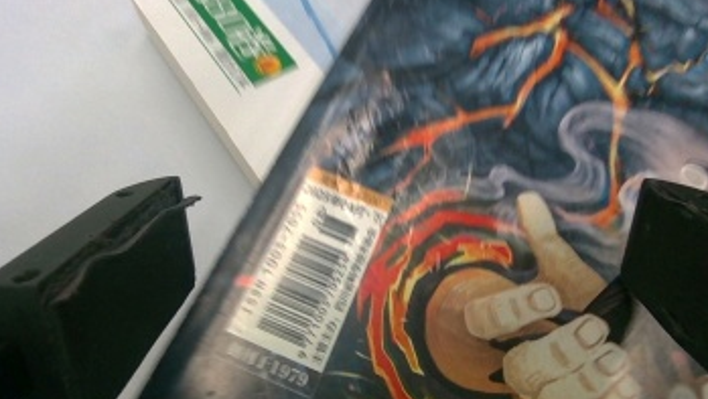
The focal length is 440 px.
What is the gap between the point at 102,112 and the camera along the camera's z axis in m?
0.135

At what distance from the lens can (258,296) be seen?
92 millimetres

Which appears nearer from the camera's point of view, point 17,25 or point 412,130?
point 412,130

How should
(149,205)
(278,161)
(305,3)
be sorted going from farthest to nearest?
1. (305,3)
2. (278,161)
3. (149,205)

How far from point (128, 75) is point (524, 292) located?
0.131 metres

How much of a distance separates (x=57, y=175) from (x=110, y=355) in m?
0.079

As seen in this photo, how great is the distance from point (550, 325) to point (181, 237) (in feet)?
0.253

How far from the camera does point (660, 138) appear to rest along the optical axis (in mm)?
111

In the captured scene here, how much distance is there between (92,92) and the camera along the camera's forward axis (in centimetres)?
13.8

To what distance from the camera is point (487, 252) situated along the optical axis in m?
0.097

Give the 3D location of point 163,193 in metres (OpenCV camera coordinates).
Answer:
(-0.035, -0.001, 0.083)

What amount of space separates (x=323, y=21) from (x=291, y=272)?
7.9cm

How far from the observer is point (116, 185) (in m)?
0.125

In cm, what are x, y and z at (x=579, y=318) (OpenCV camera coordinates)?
(4.8, 2.6, 9.1)

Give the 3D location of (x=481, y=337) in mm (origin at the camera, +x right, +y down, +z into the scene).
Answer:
(27, 29, 90)

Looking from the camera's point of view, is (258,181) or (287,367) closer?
(287,367)

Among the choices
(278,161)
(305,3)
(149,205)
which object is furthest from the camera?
(305,3)

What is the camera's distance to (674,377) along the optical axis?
0.080 m

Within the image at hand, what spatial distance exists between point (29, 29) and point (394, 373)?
6.12 inches

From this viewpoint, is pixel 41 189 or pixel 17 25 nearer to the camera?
pixel 41 189

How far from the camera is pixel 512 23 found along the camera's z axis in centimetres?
12.6

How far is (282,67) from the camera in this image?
0.123 metres

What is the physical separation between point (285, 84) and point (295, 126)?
0.063 feet
